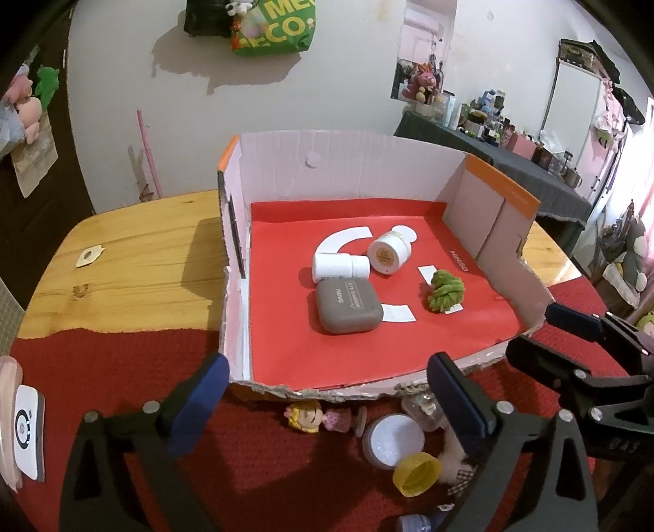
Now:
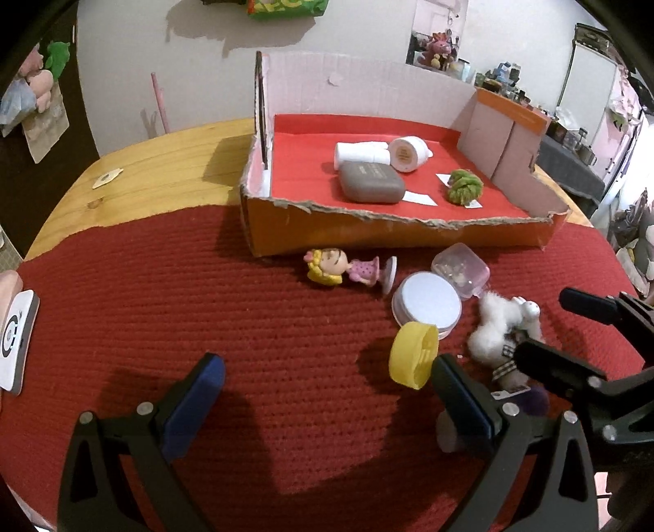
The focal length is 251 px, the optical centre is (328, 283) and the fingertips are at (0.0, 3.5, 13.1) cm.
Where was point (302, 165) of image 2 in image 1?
[280, 273]
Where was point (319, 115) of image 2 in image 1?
[297, 201]
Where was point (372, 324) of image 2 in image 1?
[345, 462]
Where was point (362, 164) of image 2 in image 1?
[340, 286]
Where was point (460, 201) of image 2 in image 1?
[439, 310]
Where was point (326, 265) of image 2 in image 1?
[304, 422]
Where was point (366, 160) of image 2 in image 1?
[345, 274]
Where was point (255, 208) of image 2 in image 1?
[235, 387]
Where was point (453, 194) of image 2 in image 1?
[433, 303]
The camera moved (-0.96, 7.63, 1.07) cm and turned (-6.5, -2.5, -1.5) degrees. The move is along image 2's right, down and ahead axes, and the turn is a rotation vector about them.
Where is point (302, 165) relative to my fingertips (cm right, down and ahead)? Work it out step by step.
Same point in image 1: (280, 273)
Lens distortion: too large to triangulate
Depth ~ 21.8 cm
Right of the camera ~ -2.4 cm
Down from the camera ~ -11.2 cm
From the fingertips = (right, down, depth) - fingertips = (-2.4, -11.2, 21.8) - (0.0, 3.5, 13.1) = (-2.4, -14.7, 8.7) cm
Between the fingers? no
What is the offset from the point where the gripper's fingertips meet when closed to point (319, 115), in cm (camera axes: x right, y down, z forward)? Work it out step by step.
Same point in image 1: (297, 201)
Lens distortion: too large to triangulate
Depth ~ 24.8 cm
Right of the camera ~ -1.1 cm
Down from the camera ~ -19.9 cm
From the fingertips = (right, down, depth) - fingertips = (-1.1, -19.9, 24.8) - (0.0, 3.5, 13.1) = (-1.1, -23.4, 11.7) cm
Between the fingers? no
